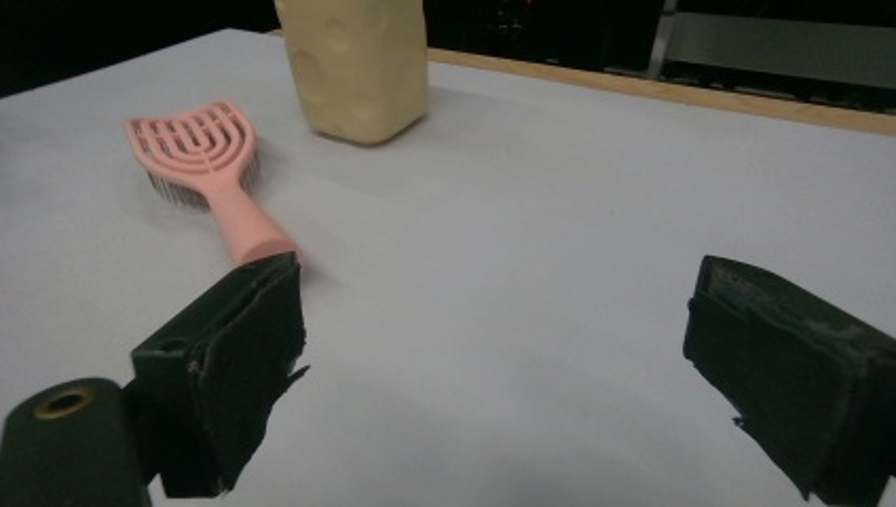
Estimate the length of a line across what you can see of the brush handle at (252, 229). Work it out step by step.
Real size ~ 2.6 cm
Edges: (230, 252), (266, 216)
Size in pixels = sqrt((266 - 230)**2 + (252 - 216)**2) = 51 px
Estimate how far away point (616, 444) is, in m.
0.166
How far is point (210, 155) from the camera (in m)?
0.287
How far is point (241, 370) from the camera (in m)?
0.069
